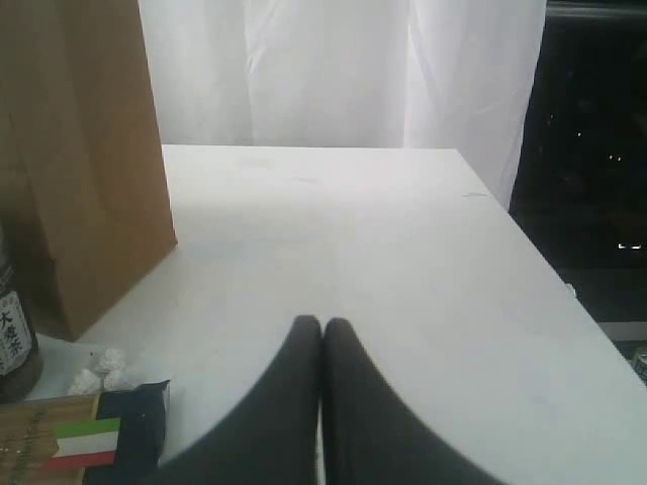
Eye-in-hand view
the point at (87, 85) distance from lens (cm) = 33.7
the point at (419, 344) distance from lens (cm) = 37.4
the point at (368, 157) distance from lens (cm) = 72.1
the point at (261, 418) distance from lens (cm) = 7.4
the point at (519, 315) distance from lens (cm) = 40.4
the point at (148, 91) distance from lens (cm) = 40.6
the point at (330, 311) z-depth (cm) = 40.8
